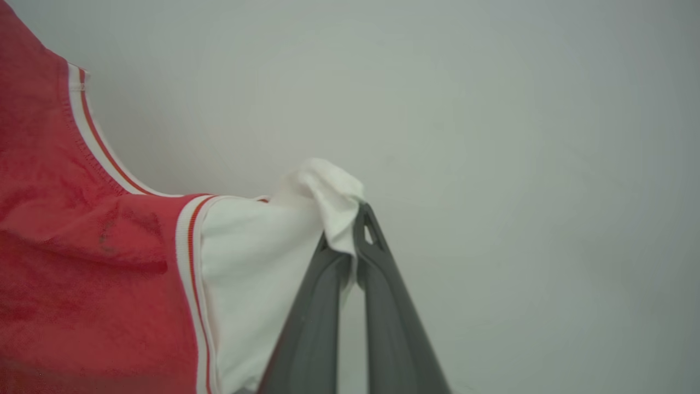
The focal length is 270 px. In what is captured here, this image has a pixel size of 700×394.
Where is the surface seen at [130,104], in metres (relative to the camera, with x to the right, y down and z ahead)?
(-0.254, -0.104, 0.302)

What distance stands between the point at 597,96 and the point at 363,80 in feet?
0.75

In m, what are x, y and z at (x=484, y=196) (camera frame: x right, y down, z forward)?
(0.149, 0.003, 0.289)

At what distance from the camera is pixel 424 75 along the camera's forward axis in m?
0.27

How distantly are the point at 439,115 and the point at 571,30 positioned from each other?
0.14 meters

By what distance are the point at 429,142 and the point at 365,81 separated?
0.09 metres

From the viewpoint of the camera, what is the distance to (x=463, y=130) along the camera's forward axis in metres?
0.27

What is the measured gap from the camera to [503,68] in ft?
0.84

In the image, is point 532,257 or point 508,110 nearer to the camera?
point 508,110

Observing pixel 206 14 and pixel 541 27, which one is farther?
pixel 206 14

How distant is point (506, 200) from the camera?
287 mm

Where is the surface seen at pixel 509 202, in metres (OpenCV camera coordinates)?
(0.176, 0.010, 0.287)

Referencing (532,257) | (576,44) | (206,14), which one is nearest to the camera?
(576,44)

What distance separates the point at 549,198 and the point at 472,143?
0.342 ft

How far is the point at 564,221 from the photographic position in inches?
11.11

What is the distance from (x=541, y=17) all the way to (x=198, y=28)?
34.3cm

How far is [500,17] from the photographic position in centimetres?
24.5

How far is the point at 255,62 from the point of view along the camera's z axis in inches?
11.00

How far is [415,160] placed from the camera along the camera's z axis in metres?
0.29

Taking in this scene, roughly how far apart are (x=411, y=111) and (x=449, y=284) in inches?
8.04

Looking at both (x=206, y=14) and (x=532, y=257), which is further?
(x=532, y=257)

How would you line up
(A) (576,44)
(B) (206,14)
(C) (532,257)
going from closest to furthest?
(A) (576,44) → (B) (206,14) → (C) (532,257)

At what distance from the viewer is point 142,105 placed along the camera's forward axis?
30.1 centimetres
